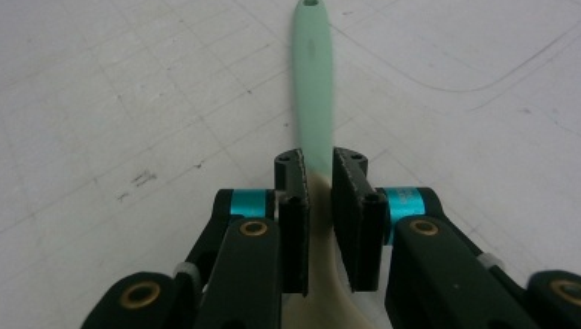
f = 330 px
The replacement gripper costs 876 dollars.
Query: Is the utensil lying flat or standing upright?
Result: Lying flat
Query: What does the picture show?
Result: A black robotic gripper is around a utensil with a pale green handle and a beige lower part, over a marked white surface.
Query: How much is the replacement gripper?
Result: The replacement gripper costs 876 dollars.
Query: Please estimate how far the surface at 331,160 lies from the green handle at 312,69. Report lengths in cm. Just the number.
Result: 5
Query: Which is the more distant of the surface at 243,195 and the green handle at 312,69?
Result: green handle at 312,69
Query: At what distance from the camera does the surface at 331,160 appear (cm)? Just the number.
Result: 11
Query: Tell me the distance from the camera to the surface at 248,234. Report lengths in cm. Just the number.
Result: 6
